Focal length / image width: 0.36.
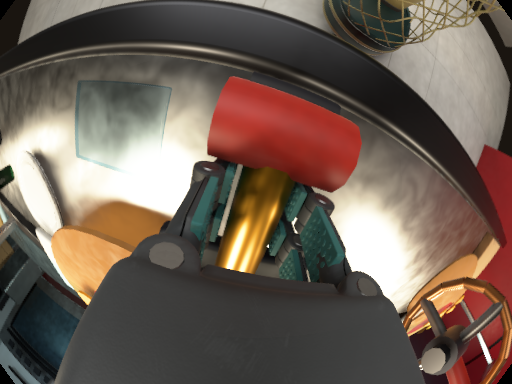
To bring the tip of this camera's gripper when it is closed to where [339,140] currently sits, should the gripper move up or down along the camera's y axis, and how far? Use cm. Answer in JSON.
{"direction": "up", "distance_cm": 2.7}

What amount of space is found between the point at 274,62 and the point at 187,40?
8.5 centimetres

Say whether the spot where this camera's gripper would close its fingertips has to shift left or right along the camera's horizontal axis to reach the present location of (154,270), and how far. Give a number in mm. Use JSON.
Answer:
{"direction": "left", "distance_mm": 19}

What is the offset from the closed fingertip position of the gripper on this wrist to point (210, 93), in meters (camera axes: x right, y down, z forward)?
(-0.050, -0.114, 0.055)

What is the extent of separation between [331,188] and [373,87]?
0.138m

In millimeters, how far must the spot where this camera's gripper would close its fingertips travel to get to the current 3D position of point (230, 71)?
145

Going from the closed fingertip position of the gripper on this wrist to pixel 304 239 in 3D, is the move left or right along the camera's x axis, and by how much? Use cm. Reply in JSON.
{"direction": "right", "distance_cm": 2.5}

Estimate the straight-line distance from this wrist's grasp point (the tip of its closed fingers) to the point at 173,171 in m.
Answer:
0.151

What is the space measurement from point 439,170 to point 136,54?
1.443 feet

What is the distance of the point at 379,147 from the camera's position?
209 mm

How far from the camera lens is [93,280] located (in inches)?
10.33

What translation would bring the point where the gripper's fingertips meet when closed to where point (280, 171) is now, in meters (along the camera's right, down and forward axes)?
(0.013, -0.013, -0.040)

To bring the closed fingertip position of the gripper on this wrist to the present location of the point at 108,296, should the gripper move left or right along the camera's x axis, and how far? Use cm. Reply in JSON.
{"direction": "left", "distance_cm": 2.4}

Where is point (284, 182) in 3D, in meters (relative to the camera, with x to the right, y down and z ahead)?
(0.014, -0.005, 0.092)

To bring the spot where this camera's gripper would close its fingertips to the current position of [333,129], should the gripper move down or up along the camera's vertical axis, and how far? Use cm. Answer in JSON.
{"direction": "up", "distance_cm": 3.2}

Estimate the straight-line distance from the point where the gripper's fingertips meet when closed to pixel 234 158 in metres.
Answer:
0.047

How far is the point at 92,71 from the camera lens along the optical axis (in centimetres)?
15.2

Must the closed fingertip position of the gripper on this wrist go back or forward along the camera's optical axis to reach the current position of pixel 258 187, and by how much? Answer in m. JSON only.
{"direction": "back", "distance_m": 0.036}

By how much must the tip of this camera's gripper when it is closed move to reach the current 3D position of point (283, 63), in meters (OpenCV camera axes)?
(0.026, -0.118, 0.007)

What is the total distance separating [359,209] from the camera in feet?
0.840
